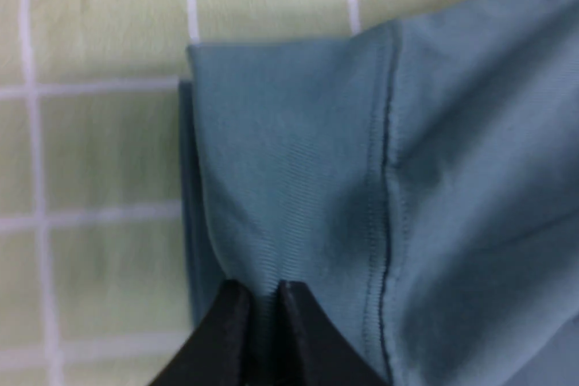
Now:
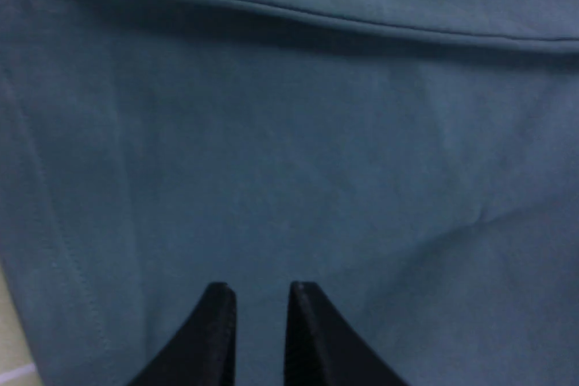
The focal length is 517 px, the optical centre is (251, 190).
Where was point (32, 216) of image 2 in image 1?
hidden
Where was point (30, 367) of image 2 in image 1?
out of view
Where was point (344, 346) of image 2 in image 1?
on the gripper
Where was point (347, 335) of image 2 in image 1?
on the gripper
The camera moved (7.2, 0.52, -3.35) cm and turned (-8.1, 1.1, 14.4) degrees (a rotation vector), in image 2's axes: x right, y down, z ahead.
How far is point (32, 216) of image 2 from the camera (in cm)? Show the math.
In image 1: hidden, so can't triangulate
Estimated depth ≈ 18.1 cm
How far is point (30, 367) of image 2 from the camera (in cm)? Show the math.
In image 1: out of view, so can't triangulate
Estimated depth ≈ 18.1 cm
